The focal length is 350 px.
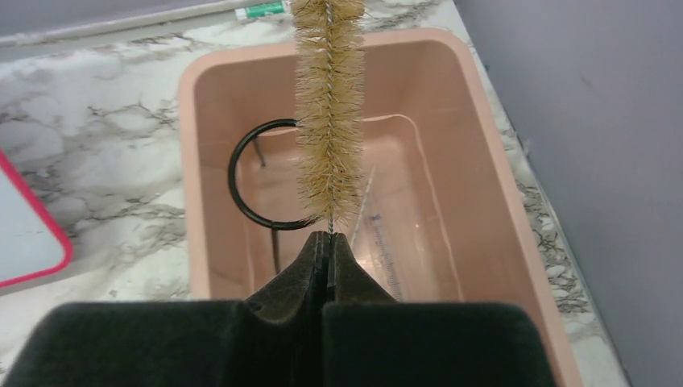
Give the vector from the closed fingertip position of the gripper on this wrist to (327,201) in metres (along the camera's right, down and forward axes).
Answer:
(-0.002, -0.016, 0.002)

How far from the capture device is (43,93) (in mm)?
384

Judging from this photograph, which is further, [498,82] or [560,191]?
[498,82]

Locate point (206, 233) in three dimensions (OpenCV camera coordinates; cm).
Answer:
(-8.3, 2.3, 21.2)

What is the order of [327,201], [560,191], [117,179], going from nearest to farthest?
[327,201], [117,179], [560,191]

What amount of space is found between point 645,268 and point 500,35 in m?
0.304

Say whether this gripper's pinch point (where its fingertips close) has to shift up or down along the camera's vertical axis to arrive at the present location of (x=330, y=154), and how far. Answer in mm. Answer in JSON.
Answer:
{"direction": "up", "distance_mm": 36}

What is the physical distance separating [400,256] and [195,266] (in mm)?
209

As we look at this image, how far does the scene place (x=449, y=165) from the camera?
0.990ft

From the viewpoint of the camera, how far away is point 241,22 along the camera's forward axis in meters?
0.427

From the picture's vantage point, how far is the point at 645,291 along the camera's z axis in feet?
1.072

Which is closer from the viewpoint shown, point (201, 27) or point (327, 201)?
point (327, 201)

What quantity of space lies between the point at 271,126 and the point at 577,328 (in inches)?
14.12

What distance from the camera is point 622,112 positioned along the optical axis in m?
0.309

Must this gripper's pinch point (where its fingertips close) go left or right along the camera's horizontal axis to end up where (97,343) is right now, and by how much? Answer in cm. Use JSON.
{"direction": "left", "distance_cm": 1.7}

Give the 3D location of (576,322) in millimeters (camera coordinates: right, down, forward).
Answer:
(239, 130, 354)

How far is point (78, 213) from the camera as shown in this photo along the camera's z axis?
0.349m

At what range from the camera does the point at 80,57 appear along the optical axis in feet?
1.312

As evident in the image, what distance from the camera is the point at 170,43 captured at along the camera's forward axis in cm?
41.2

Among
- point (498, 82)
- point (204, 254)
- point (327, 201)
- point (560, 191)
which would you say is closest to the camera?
point (327, 201)

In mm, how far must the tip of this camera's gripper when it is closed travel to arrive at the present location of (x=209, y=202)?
112

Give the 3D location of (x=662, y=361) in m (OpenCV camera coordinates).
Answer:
(0.300, 0.156, 0.327)

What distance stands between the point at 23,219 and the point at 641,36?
51.6 cm

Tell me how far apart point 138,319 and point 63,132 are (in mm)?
449

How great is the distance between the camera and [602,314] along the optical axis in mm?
363

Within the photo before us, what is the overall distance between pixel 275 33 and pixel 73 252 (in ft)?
1.061
